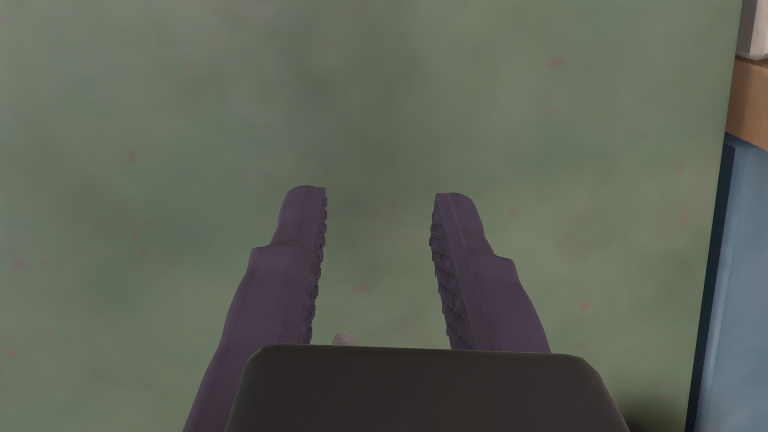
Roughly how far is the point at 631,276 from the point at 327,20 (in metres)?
0.211

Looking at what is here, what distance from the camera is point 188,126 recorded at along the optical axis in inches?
9.05

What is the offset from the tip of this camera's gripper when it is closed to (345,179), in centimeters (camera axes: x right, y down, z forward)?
(-1.6, -1.6, 8.5)

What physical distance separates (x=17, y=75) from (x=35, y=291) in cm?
9.5

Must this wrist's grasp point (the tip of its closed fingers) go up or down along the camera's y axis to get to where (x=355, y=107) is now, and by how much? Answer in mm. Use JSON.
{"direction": "up", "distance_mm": 45}

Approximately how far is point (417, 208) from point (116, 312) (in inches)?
5.76

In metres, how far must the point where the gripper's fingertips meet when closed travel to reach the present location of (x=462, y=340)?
0.062

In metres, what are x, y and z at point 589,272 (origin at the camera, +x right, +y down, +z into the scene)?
(0.109, 0.030, 0.304)

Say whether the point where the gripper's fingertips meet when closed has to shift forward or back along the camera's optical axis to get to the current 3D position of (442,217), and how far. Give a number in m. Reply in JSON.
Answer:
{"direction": "back", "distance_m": 0.018}

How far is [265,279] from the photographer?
0.117 metres

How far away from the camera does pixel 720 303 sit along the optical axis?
33.6cm

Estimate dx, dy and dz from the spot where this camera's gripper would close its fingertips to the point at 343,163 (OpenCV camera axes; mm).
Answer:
(-16, -23, 81)

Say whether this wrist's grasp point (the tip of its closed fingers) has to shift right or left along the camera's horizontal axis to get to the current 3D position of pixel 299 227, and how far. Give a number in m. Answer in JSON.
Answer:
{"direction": "left", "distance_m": 0.019}

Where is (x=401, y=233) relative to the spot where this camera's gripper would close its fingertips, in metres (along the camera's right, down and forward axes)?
(0.010, 0.009, 0.103)

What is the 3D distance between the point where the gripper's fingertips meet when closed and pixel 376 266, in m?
0.111

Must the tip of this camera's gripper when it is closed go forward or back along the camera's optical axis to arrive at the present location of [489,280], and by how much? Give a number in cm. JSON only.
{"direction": "back", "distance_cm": 4.7}

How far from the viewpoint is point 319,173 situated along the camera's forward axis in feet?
0.819

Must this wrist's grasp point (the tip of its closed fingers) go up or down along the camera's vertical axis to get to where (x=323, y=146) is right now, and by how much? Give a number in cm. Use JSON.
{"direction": "up", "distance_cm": 3.0}

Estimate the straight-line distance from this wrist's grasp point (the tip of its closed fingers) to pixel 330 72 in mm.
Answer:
87

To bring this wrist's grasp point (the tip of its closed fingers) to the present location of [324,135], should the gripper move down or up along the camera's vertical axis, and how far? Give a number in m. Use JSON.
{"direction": "up", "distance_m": 0.034}
